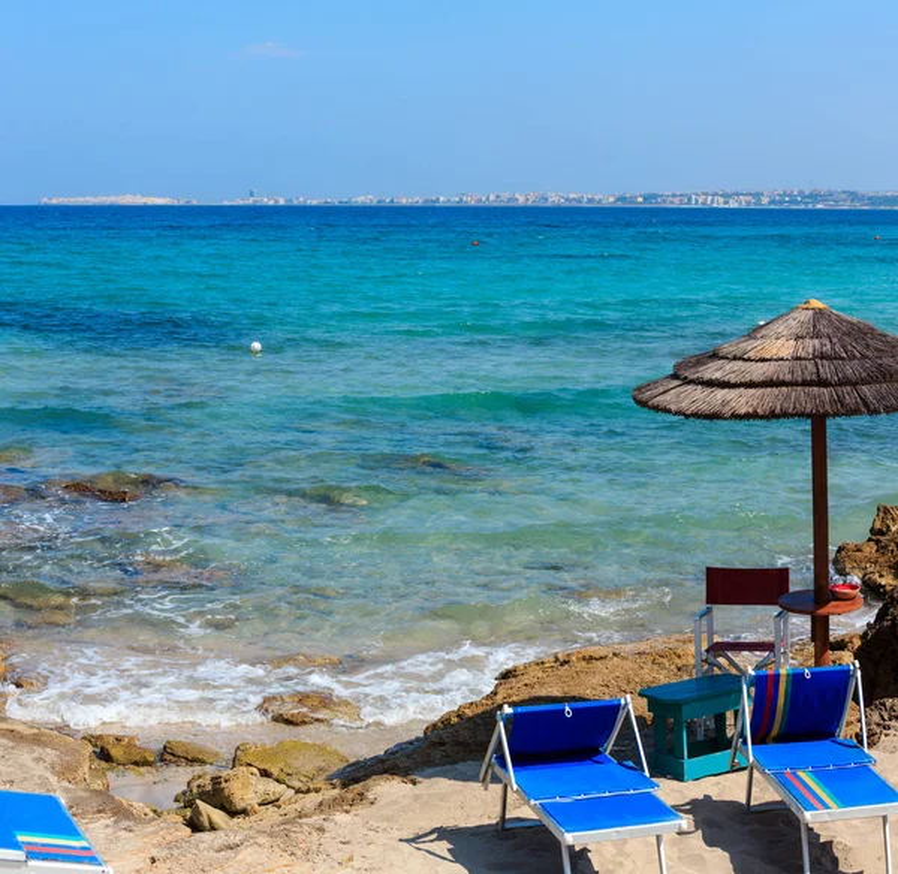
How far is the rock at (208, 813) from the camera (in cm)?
647.3
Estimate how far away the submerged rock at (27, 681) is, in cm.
947.7
